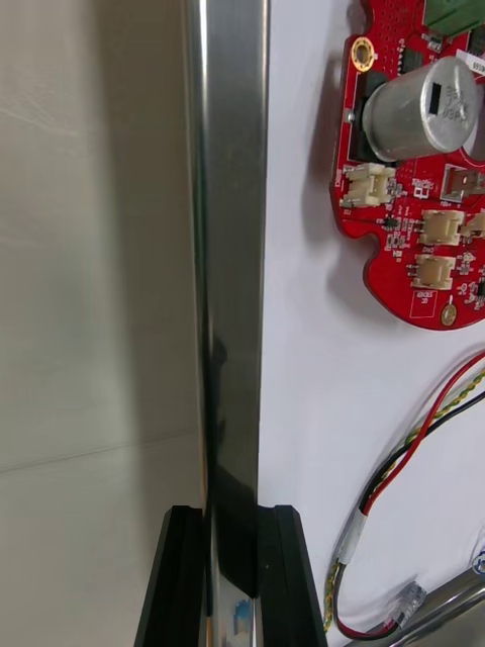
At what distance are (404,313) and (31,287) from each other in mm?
117

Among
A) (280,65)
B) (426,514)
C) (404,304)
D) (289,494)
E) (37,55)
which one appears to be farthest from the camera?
(426,514)

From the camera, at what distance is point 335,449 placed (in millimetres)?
173

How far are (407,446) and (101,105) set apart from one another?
0.600 feet

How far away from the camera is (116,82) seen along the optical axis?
0.308 ft

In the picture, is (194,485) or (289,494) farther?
(289,494)

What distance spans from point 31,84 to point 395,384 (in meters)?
0.162

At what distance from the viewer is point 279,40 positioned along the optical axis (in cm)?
10.6

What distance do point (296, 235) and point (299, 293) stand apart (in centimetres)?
2.0

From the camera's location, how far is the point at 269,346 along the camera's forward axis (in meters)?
0.139

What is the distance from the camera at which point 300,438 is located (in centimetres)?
16.4

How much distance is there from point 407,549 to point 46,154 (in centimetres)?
25.9

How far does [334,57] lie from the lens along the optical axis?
11.4 centimetres

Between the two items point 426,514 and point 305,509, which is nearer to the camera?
point 305,509

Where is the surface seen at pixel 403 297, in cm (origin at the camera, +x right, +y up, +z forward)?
(5.7, 0.9, 13.5)

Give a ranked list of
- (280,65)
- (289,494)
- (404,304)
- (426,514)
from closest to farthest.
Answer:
(280,65) → (404,304) → (289,494) → (426,514)

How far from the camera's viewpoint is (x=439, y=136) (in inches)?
3.96

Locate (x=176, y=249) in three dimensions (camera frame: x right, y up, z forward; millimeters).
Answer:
(-16, 21, 114)

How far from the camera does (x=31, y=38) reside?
0.281ft

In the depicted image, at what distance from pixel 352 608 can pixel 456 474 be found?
0.099 meters

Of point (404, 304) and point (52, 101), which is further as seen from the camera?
point (404, 304)

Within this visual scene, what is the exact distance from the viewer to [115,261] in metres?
0.109

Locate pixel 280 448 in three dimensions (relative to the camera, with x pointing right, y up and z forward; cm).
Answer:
(1.9, -5.1, 16.2)
